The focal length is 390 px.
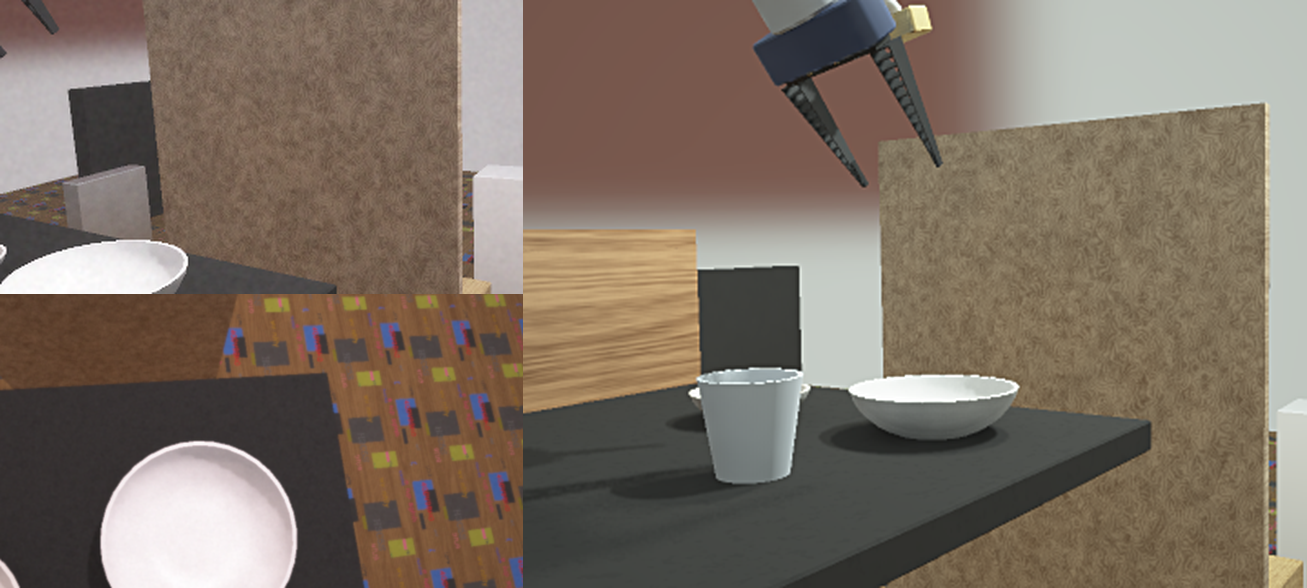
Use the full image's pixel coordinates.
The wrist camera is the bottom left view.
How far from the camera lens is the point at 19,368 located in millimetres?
1024

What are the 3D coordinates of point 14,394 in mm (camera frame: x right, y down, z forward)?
(-225, -43, 343)

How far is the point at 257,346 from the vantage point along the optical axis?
1424mm

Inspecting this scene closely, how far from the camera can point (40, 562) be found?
1.023 ft

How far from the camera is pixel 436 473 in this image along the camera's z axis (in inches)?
56.99

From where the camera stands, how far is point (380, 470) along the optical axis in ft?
4.599

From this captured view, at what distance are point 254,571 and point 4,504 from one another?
22.4 centimetres

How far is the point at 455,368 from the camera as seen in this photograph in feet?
5.186

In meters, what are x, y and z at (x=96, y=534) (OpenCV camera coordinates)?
(-0.145, 0.082, 0.327)

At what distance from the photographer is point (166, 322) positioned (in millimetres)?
924

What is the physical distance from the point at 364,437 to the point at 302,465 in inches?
42.69

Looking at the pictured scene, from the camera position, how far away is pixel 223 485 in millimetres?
354

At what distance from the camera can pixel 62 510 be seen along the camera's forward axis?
32.6 cm

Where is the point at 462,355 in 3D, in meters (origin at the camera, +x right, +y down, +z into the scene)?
(0.775, -0.327, 1.604)
